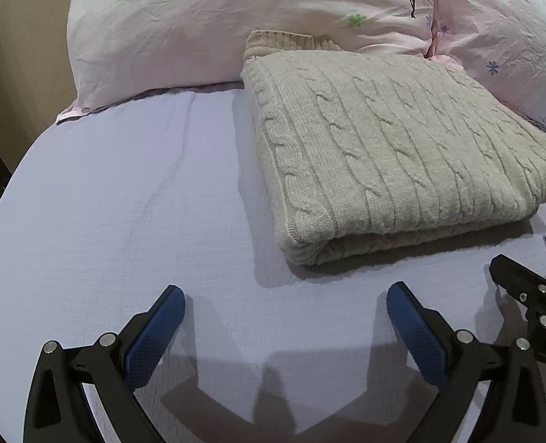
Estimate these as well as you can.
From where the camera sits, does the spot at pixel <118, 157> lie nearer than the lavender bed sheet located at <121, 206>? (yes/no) No
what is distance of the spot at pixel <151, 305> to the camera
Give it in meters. 0.107 meters
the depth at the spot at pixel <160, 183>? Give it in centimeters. 15.4 centimeters
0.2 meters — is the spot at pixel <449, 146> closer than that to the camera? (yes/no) Yes
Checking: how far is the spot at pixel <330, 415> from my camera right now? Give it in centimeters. 7.8 centimeters
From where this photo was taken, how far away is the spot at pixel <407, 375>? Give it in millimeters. 84 millimeters
